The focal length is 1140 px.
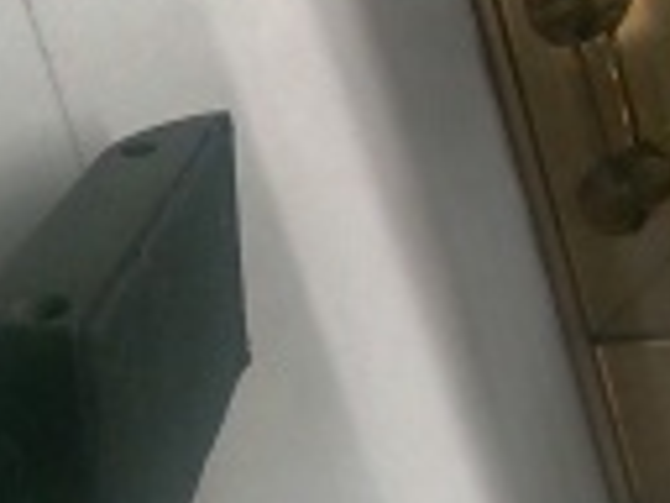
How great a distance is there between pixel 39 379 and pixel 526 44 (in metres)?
0.101

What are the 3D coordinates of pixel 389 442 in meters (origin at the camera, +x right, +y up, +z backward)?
(0.007, -0.022, -0.136)

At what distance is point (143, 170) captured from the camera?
82 millimetres

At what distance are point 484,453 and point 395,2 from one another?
59 millimetres

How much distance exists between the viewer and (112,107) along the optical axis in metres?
0.108

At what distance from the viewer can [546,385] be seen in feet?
0.536

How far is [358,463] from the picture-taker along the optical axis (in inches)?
5.16

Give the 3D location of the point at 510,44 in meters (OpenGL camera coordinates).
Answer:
(0.024, 0.028, -0.151)

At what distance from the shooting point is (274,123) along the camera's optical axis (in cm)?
12.4

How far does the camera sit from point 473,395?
5.87 inches

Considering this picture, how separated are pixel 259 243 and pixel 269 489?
0.025 m

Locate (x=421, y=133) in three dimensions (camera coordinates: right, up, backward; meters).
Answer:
(0.011, 0.015, -0.143)

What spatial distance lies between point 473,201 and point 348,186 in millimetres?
25

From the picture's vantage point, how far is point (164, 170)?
0.082 m

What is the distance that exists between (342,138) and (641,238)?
45 mm

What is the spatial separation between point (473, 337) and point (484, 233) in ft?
0.047

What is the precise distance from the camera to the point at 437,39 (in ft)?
0.483

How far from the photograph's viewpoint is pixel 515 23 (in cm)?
14.9
